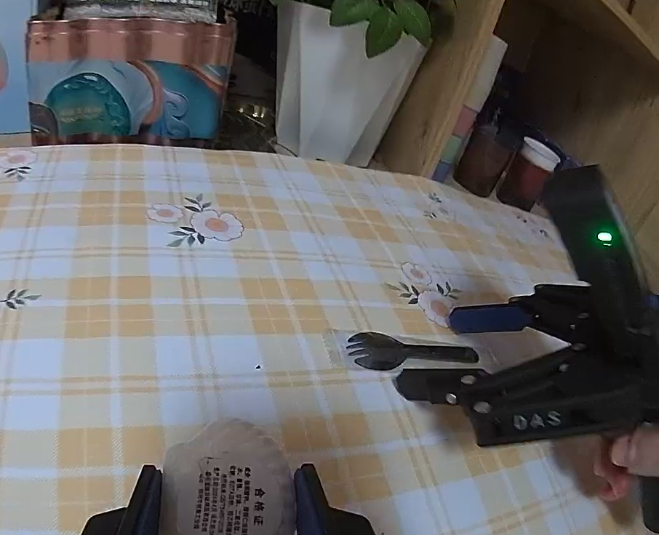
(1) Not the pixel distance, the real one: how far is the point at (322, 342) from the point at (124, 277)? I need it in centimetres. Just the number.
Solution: 12.5
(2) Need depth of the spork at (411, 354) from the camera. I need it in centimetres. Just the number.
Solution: 27.6
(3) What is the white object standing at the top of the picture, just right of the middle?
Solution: It is a white plant pot with a green leafy plant in it.
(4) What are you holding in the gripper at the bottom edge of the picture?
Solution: A pale, round packaged item with Chinese print
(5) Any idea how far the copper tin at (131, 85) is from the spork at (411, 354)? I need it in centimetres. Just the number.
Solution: 33.6
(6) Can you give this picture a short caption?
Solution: Two grippers at work over a checked, floral tablecloth
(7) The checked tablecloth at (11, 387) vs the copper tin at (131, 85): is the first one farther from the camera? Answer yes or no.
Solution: no
